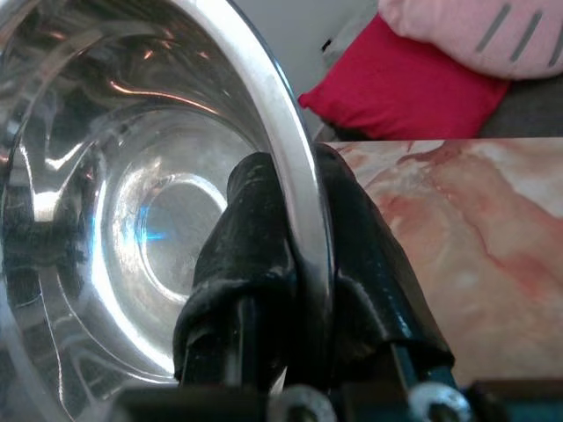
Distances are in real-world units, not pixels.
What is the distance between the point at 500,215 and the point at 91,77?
0.913 feet

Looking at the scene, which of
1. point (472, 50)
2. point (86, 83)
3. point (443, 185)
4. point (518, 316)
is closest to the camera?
point (86, 83)

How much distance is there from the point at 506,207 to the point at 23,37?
0.993 ft

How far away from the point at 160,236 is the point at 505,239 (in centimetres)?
23.6

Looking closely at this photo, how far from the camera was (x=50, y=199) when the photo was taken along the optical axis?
13.6 cm

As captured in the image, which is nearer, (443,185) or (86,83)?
(86,83)

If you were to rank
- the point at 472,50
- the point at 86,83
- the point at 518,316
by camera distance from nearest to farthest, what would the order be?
the point at 86,83, the point at 518,316, the point at 472,50

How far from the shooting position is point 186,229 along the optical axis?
12.9 centimetres

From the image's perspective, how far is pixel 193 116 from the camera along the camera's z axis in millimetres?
119

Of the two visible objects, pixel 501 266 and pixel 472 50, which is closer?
pixel 501 266

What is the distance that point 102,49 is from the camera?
0.108 metres

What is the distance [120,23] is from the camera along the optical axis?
97 millimetres

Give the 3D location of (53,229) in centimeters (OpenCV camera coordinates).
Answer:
(-9.1, 0.9, 13.8)

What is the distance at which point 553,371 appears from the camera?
0.182m

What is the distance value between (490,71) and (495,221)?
482 millimetres

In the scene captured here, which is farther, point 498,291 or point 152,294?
point 498,291

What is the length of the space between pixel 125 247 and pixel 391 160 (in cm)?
33.1

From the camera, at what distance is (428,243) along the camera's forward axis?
28.3 centimetres

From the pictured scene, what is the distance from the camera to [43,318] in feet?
0.448

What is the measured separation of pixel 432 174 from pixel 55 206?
1.039 ft

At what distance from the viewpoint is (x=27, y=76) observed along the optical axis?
0.116m

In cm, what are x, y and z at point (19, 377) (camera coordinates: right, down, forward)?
(-9.9, 6.4, 13.1)

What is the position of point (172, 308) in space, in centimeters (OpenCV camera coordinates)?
(-4.1, 3.8, 13.3)
